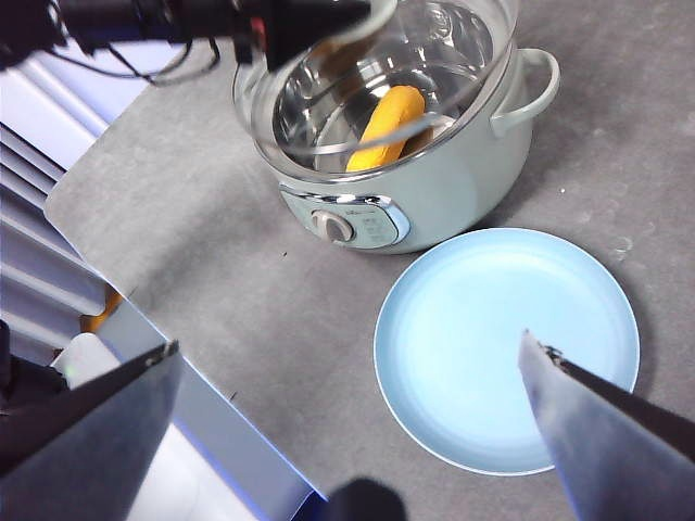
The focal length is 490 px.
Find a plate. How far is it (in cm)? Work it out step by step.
Location: (501, 338)
Opposite edges: (409, 435), (593, 258)
Apparent size = sqrt((593 - 409)^2 + (435 - 258)^2) = 255 px
True size: about 20.0 cm
Depth = focal length * true size / apparent size = 490 * 20.0 / 255 = 38.4 cm
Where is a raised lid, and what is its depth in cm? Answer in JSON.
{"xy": [456, 42], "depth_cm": 46.3}
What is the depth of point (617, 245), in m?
0.409
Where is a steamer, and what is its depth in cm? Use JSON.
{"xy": [456, 185], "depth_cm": 39.3}
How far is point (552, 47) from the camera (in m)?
0.540
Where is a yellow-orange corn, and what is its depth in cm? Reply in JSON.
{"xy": [384, 125], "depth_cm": 45.4}
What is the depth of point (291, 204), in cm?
44.6
